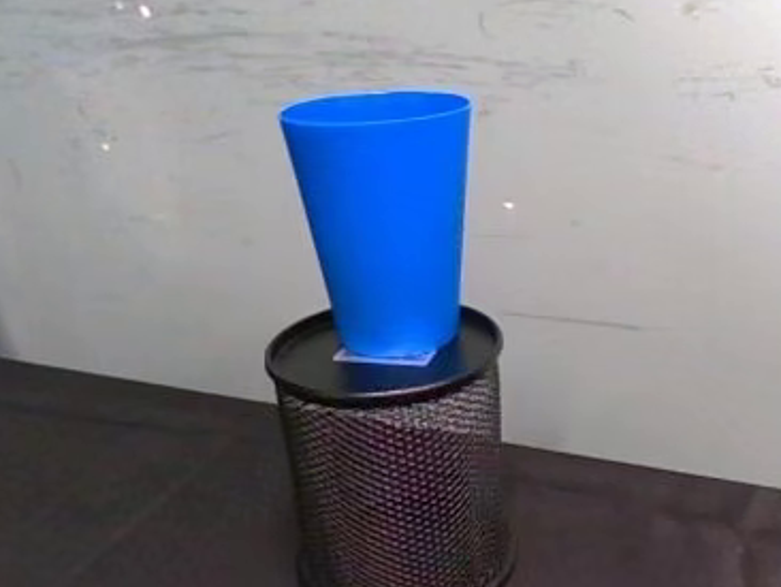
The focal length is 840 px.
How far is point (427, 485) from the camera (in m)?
0.285
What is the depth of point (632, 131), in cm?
58.6
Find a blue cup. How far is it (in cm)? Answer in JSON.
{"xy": [380, 216], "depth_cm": 26.5}
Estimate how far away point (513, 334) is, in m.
0.706
